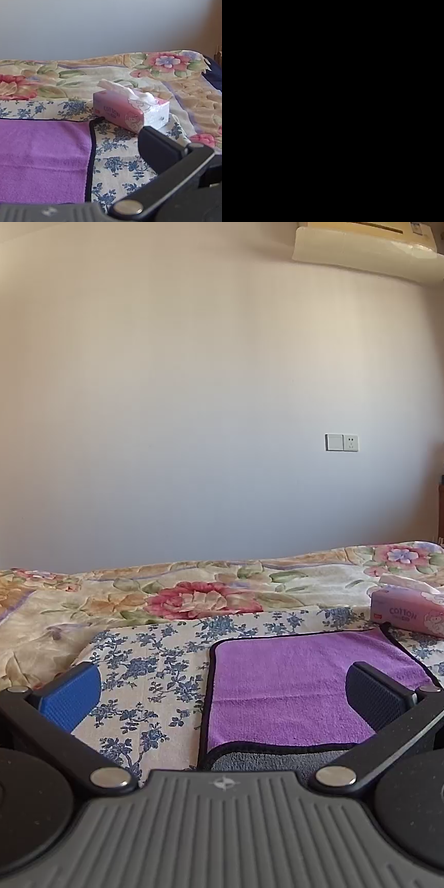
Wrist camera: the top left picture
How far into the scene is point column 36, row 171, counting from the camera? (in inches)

16.2 in

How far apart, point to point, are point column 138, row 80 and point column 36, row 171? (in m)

0.583 m

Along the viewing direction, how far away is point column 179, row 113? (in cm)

67.6 cm

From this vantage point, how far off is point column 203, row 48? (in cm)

185.6 cm

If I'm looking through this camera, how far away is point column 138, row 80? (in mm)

918 mm

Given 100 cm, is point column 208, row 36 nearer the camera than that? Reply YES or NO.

NO

